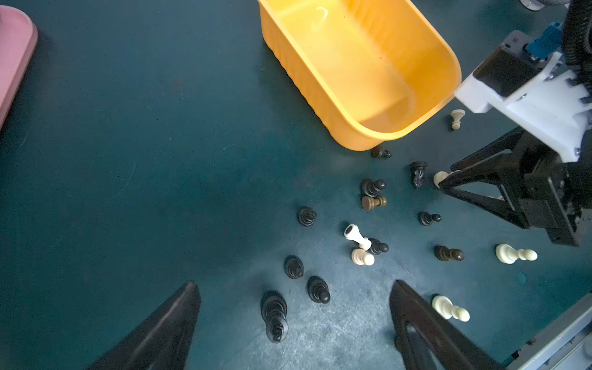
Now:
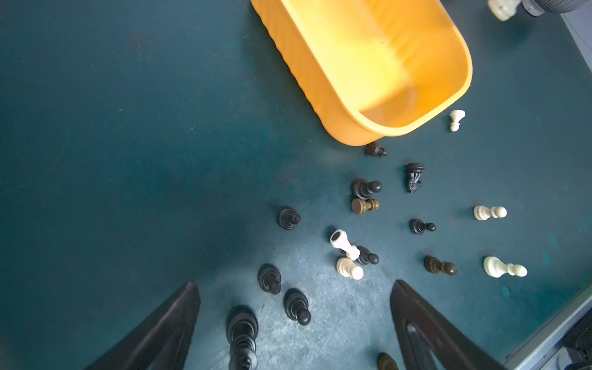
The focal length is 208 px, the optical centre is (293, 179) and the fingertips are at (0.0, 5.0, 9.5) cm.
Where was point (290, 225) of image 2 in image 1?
[309, 222]
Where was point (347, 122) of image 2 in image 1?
[350, 132]
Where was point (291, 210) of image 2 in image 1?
[309, 209]
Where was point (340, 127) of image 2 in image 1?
[345, 136]
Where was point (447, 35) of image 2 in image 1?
[434, 44]
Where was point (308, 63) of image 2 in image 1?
[313, 85]
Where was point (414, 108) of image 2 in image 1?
[415, 112]
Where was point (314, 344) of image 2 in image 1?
[335, 324]
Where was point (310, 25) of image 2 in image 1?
[314, 51]
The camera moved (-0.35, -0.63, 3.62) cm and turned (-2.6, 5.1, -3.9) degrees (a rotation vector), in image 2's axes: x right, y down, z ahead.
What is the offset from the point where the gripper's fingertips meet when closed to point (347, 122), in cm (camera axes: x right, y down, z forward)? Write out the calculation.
Match in image 1: (350, 132)
Lens distortion: small
With the camera's turn undone = (350, 132) rotated by (2.6, -5.1, 3.9) degrees = (334, 126)
Shift in x = 334 − 347 = -13 px
Pixels from centre = 334 − 293 = 41 px
Depth = (focal length × move right − pixels from centre × move ahead) ÷ shift = (208 × (-0.35) − 41 × 3.62) ÷ (-13) = (-72.8 − 148.42) ÷ (-13) = -221.22 ÷ (-13) = 17.0 cm
Right of the camera ≈ 4.4 cm
Down from the camera ≈ -4.4 cm
From the fingertips = (right, down, depth) − fingertips = (4.4, -4.4, 17.0) − (0.0, 5.0, 9.5) = (4.4, -9.4, 7.5) cm
Between the fingers? no
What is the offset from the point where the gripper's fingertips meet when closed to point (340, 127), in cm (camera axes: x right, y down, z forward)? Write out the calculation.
Match in image 1: (345, 136)
Lens distortion: small
With the camera's turn undone = (345, 136) rotated by (2.6, -5.1, 3.9) degrees = (329, 130)
Shift in x = 329 − 340 = -11 px
Pixels from centre = 329 − 293 = 36 px
Depth = (focal length × move right − pixels from centre × move ahead) ÷ shift = (208 × (-0.35) − 36 × 3.62) ÷ (-11) = (-72.8 − 130.32) ÷ (-11) = -203.12 ÷ (-11) = 18.5 cm
Right of the camera ≈ 4.2 cm
Down from the camera ≈ -4.3 cm
From the fingertips = (right, down, depth) − fingertips = (4.2, -4.3, 18.5) − (0.0, 5.0, 9.5) = (4.2, -9.3, 9.0) cm
Between the fingers? no
